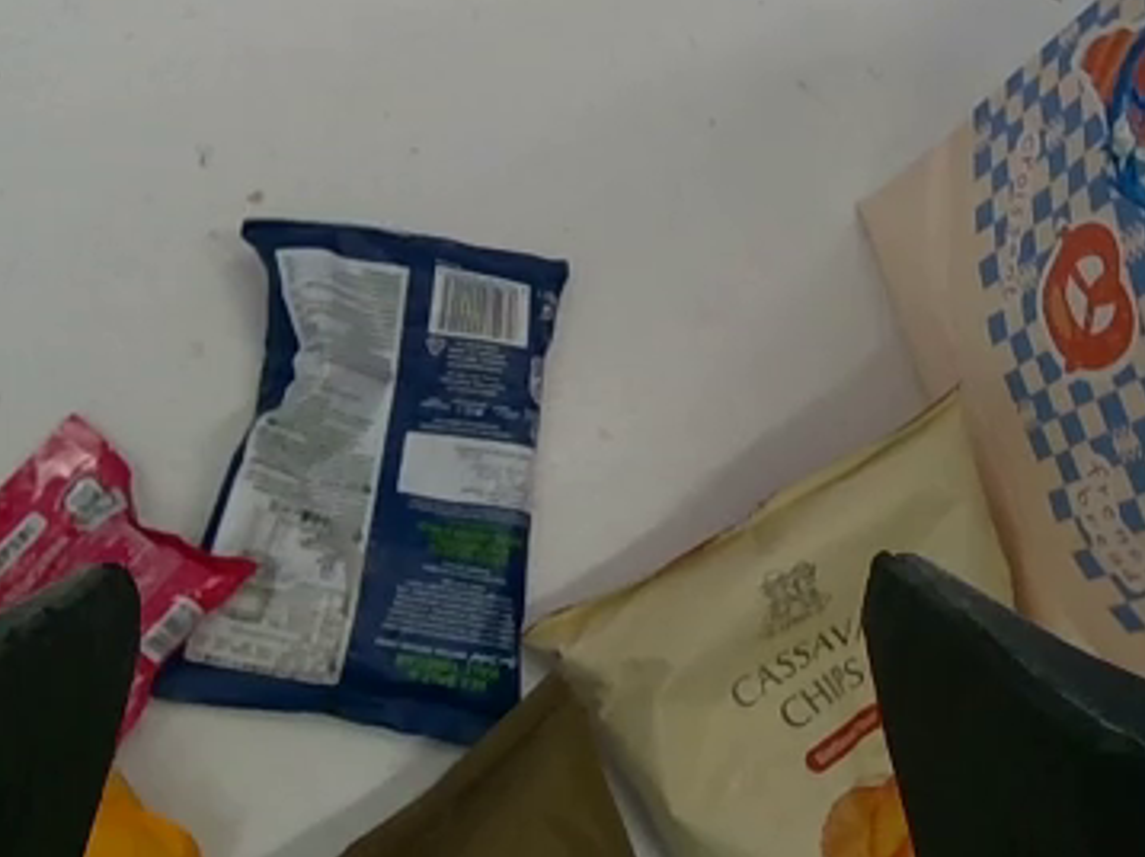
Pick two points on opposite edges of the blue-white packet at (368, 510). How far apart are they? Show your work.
Real span ≈ 18.5 cm
Edges: (338, 713), (410, 235)
Span in pixels = sqrt((410 - 338)^2 + (713 - 235)^2) = 483 px
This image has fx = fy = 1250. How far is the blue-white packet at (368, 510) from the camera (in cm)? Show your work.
Depth = focal length * real span / span in pixels = 1250 * 18.5 / 483 = 47.9 cm
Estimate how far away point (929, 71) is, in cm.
64.3
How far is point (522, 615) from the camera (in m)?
0.48
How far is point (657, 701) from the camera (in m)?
0.46
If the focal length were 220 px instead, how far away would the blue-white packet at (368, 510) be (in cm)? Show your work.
Depth = focal length * real span / span in pixels = 220 * 18.5 / 483 = 8.4 cm
